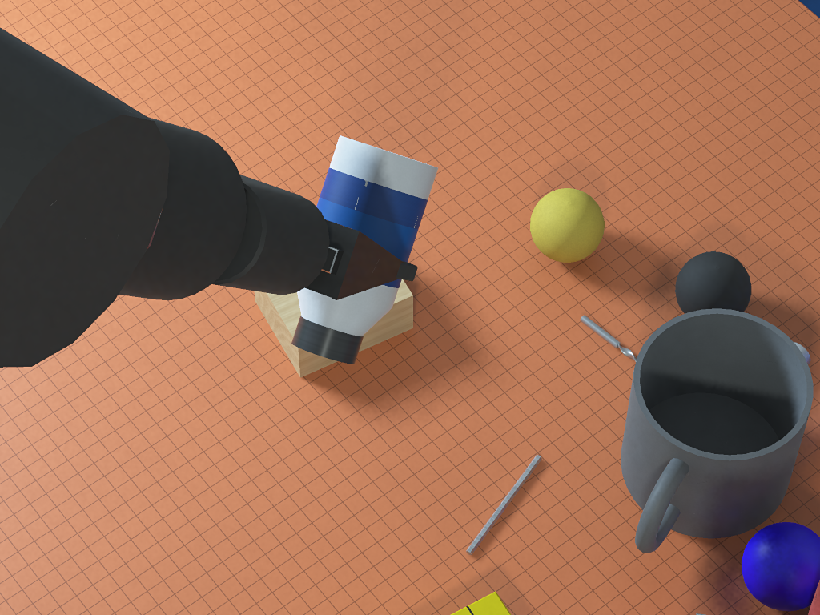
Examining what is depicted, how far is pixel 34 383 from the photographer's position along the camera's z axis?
112.8 cm

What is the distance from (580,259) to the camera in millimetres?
1156

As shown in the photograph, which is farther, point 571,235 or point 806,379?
point 571,235

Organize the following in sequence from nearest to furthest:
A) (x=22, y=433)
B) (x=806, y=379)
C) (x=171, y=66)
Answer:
(x=806, y=379) → (x=22, y=433) → (x=171, y=66)

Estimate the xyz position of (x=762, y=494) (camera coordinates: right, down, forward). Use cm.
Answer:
(17.1, 9.1, 105.1)

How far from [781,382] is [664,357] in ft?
0.195

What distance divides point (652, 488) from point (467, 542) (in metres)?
0.095

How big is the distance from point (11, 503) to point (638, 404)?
1.045 feet

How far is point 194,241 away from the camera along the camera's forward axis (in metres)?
0.776

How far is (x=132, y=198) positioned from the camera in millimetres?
696

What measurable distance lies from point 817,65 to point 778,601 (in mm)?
360

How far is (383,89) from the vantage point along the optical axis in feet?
4.065

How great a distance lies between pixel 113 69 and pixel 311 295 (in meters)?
0.344

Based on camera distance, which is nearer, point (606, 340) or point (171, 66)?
point (606, 340)

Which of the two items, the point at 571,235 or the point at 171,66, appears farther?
the point at 171,66

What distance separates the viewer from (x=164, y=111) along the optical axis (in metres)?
1.230

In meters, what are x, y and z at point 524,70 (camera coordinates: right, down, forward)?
(0.066, -0.137, 1.247)

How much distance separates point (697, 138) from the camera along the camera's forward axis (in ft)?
3.999

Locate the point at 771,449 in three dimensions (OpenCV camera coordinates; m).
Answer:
(0.170, 0.067, 1.016)

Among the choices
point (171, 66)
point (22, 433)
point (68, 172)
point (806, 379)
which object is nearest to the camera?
point (68, 172)

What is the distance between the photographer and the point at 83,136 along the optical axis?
25.61 inches

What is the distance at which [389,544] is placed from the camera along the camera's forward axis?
107.5 cm

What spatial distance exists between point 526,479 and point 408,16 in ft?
1.043
